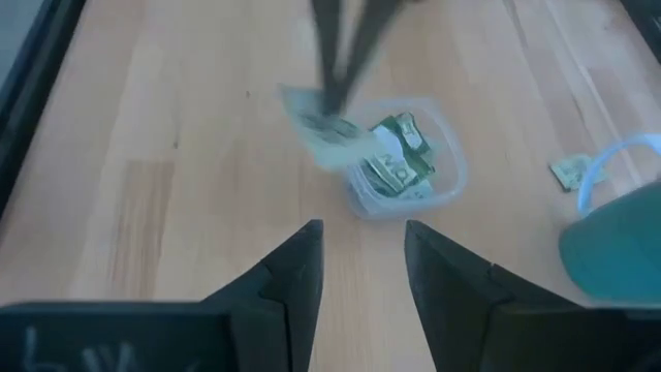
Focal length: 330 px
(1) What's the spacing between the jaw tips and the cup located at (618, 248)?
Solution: ~24.6 cm
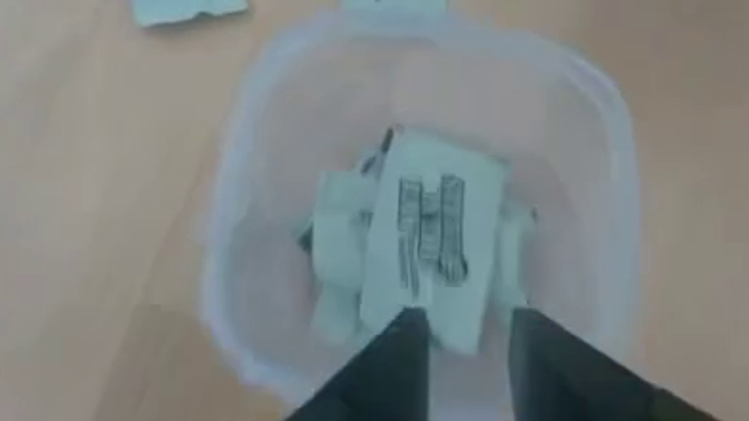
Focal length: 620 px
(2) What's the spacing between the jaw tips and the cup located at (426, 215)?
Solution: ~6.7 cm
